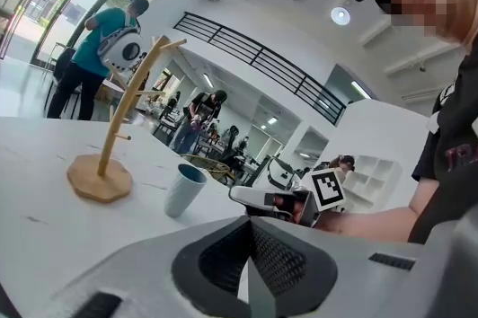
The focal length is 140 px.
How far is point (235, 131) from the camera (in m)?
3.075
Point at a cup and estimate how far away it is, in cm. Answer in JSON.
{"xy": [183, 189], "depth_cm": 27.9}
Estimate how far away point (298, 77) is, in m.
3.306
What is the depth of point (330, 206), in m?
0.186
